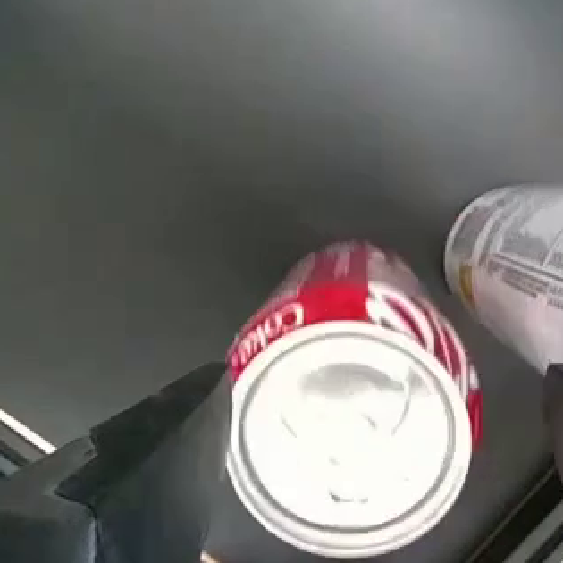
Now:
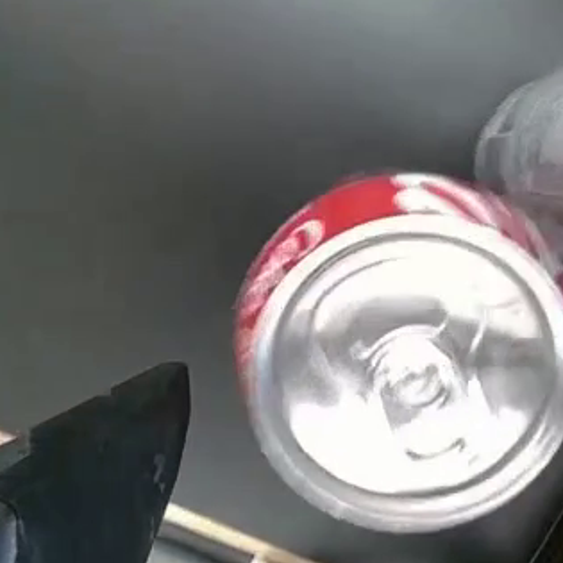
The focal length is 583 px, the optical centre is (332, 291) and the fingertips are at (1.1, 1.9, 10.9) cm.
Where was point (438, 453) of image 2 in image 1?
[354, 500]
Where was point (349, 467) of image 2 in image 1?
[286, 495]
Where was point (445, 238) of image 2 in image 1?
[393, 345]
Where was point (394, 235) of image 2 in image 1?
[355, 334]
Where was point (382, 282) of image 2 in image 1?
[339, 365]
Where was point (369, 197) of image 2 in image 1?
[344, 298]
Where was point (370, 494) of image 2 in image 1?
[298, 519]
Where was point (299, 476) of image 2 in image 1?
[250, 492]
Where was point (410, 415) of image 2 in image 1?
[339, 467]
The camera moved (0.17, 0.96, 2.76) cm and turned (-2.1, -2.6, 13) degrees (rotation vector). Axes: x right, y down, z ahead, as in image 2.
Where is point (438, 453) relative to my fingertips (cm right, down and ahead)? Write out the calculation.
In image 1: (354, 500)
Lens distortion: small
Without the rotation = (354, 500) rotated by (2.1, 2.6, -13) degrees = (424, 464)
Disparity in x = 424 - 438 = -14 px
Pixels from centre = 424 - 332 = 92 px
Depth = (focal length × move right - pixels from centre × move ahead) / disparity = (583 × 0.17 - 92 × 2.76) / (-14) = (99.11 - 253.92) / (-14) = -154.81 / (-14) = 11.1 cm
Right of the camera = (x - centre x) × depth / focal length = (438 - 332) × 11.1 / 583 = 2.0 cm
Down from the camera = (y - centre y) × depth / focal length = (453 - 291) × 11.1 / 583 = 3.1 cm
From the fingertips = (right, down, depth) - fingertips = (2.0, 3.1, 11.1) - (1.1, 1.9, 10.9) = (0.9, 1.2, 0.2) cm
Between the fingers? maybe
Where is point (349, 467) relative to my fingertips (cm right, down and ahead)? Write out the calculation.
In image 1: (286, 495)
Lens distortion: small
Without the rotation = (286, 495) rotated by (2.1, 2.6, -13) degrees = (357, 473)
Disparity in x = 357 - 349 = 8 px, too small to triangulate
Estimated depth ≈ 10.1 cm
Right of the camera = (x - centre x) × depth / focal length = (349 - 332) × 10.1 / 583 = 0.3 cm
Down from the camera = (y - centre y) × depth / focal length = (467 - 291) × 10.1 / 583 = 3.0 cm
From the fingertips = (right, down, depth) - fingertips = (0.3, 3.0, 10.1) - (1.1, 1.9, 10.9) = (-0.8, 1.1, -0.8) cm
Between the fingers? yes
